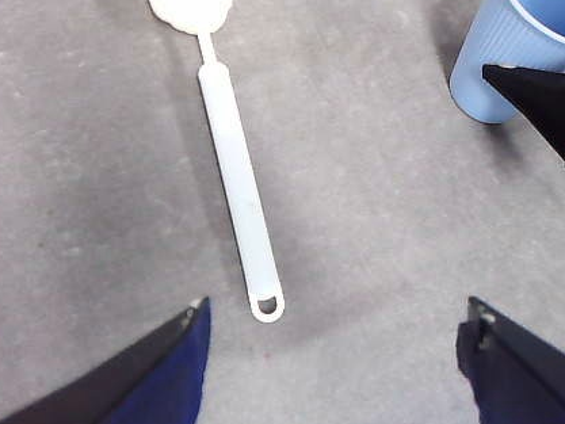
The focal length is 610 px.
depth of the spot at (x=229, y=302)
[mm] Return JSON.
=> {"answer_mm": 359}
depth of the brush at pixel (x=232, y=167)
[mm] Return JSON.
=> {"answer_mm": 371}
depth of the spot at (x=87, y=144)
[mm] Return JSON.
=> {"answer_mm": 383}
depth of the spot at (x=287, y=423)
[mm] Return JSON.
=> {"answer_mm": 339}
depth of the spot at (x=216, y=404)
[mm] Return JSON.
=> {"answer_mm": 338}
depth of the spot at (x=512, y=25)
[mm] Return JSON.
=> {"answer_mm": 349}
